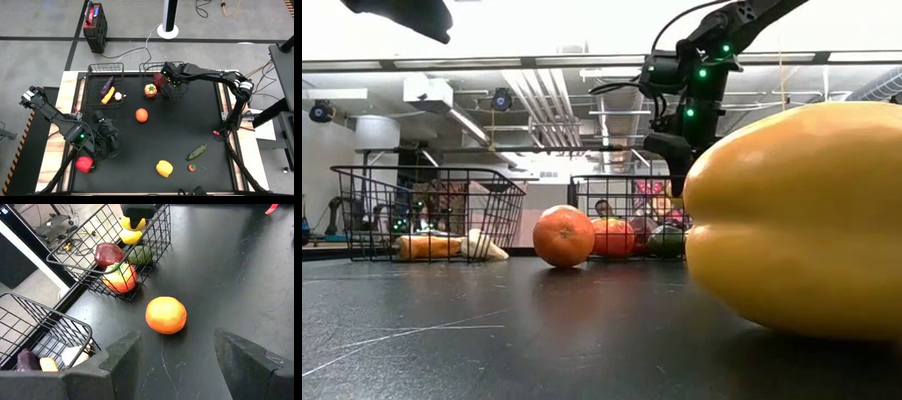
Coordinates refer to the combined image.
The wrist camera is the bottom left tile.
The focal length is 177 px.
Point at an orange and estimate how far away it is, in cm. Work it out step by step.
Location: (166, 315)
Edges: (145, 315), (186, 315)
Span in the image = 186 − 145 = 41 px
True span ≈ 7.6 cm
Distance = focal length × true span ÷ span in the image = 177 × 7.6 ÷ 41 = 32.8 cm
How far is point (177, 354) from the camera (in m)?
0.325
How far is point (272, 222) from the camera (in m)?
0.475
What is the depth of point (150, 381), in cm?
30.7
